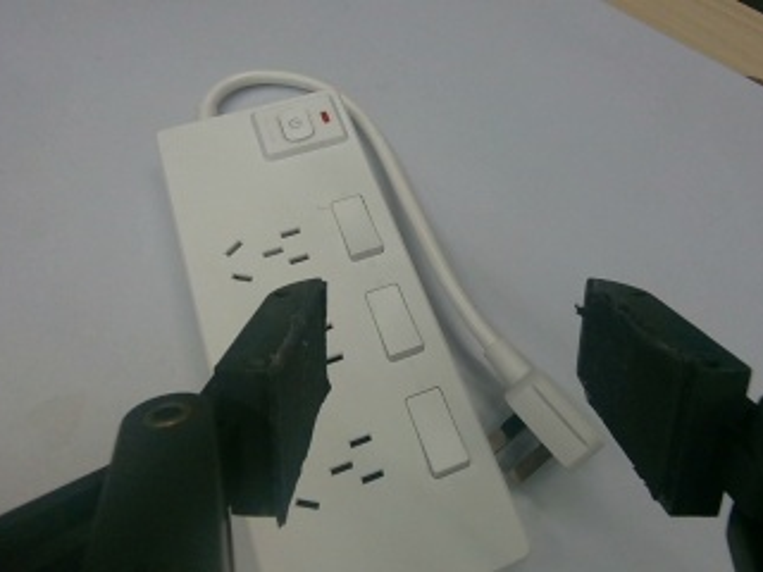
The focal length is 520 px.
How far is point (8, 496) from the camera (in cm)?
19.0
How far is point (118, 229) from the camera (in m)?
0.238
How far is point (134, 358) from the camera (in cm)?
21.4
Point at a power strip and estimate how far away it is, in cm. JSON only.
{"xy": [401, 506], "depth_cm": 17.4}
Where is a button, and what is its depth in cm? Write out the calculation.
Position in the image: (444, 449)
Edge pixels: (420, 393), (452, 470)
Size in the image = √((452 − 420)² + (470 − 393)²) = 83 px
Actual size ≈ 2.9 cm
Distance = focal length × actual size ÷ size in the image = 520 × 2.9 ÷ 83 = 18.2 cm
